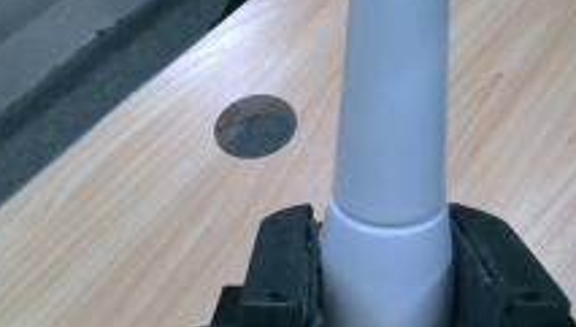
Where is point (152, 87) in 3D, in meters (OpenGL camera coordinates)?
(-0.086, 0.048, -0.388)

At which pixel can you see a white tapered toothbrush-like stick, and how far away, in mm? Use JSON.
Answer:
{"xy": [388, 125], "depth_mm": 83}

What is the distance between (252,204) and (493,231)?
233 millimetres

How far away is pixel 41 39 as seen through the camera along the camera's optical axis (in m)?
1.424

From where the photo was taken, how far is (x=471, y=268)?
8.6 centimetres

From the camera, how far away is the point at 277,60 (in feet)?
1.264

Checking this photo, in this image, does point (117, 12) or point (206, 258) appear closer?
point (206, 258)

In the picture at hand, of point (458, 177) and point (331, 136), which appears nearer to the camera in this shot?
point (458, 177)

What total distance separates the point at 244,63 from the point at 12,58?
1.187m

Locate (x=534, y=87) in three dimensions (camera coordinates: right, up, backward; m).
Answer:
(0.143, 0.044, -0.339)

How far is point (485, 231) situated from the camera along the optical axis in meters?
0.092

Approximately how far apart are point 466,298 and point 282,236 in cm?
3.1

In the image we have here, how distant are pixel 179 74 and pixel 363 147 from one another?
1.054 ft

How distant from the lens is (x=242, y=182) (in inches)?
12.97

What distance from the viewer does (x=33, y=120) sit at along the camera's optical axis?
128.5 cm

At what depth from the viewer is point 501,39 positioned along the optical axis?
1.206 ft

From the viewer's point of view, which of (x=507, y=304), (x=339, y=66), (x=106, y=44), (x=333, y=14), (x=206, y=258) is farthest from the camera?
(x=106, y=44)

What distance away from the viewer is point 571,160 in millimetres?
304
